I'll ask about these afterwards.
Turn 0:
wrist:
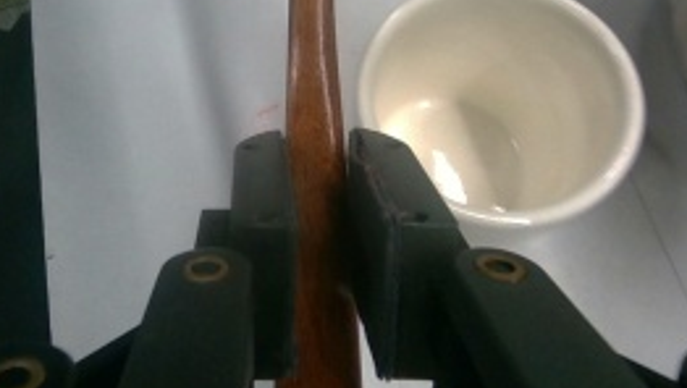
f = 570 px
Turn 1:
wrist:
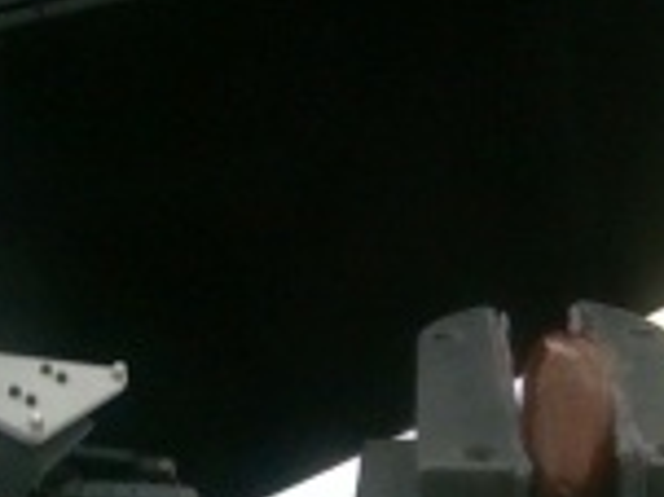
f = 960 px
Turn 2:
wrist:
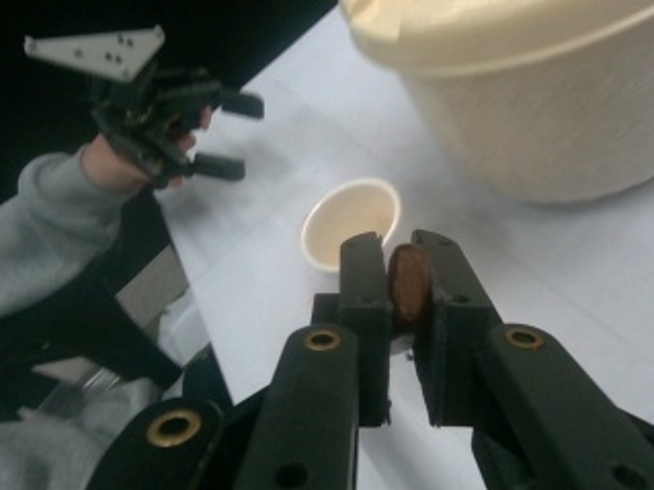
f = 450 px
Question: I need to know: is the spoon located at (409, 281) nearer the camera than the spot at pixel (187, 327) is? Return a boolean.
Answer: true

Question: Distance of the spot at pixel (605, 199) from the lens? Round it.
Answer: approximately 25 cm

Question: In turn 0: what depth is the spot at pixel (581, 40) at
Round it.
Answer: approximately 14 cm

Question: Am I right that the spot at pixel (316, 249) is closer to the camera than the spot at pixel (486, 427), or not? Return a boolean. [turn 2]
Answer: false

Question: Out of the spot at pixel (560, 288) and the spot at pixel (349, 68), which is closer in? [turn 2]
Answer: the spot at pixel (560, 288)

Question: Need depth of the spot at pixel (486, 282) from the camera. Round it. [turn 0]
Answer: approximately 7 cm

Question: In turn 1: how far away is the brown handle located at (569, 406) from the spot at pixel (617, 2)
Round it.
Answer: approximately 152 cm

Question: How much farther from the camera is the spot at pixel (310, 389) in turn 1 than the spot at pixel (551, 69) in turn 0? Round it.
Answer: 121 cm

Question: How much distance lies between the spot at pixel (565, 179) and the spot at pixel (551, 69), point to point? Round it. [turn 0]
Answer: approximately 3 cm

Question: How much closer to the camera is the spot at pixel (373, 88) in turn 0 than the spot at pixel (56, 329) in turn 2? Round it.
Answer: 37 cm

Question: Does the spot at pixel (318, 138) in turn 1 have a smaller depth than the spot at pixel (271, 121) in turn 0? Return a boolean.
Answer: false

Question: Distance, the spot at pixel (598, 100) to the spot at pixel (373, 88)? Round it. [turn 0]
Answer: approximately 5 cm

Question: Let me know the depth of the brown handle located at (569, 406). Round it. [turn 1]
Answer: approximately 9 cm

